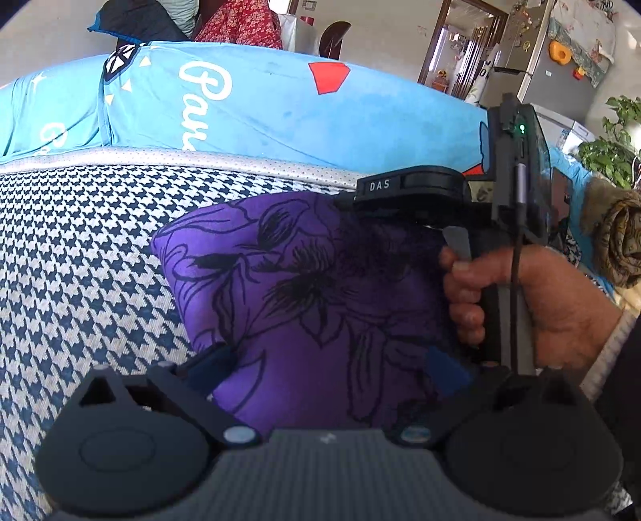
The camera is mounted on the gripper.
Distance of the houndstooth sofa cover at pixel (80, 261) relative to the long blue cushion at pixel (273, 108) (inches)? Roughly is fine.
approximately 12 inches
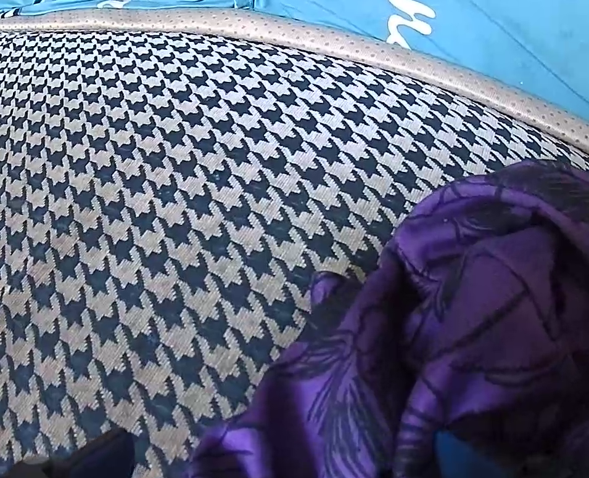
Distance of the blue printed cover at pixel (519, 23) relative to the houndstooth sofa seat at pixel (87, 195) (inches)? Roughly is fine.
approximately 14 inches
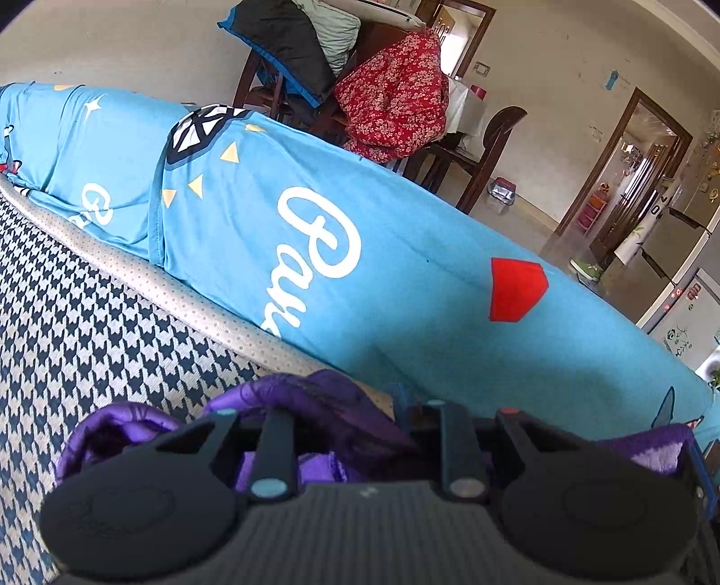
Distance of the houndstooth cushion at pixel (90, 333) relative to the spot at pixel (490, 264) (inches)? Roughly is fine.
approximately 15 inches
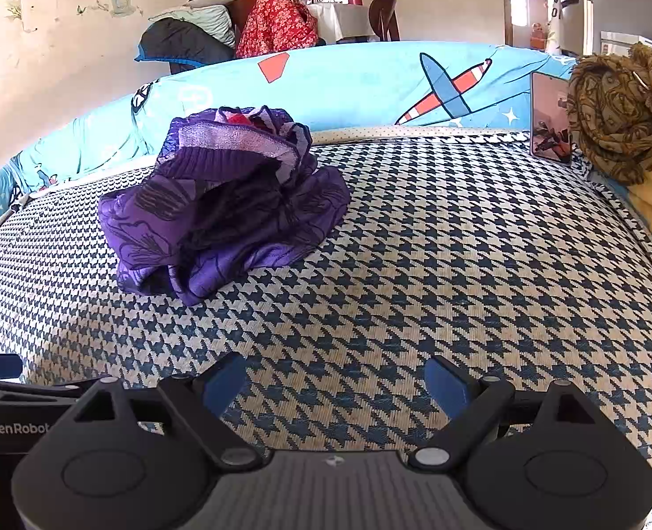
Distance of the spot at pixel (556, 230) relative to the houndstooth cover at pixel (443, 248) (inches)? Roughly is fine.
approximately 5 inches
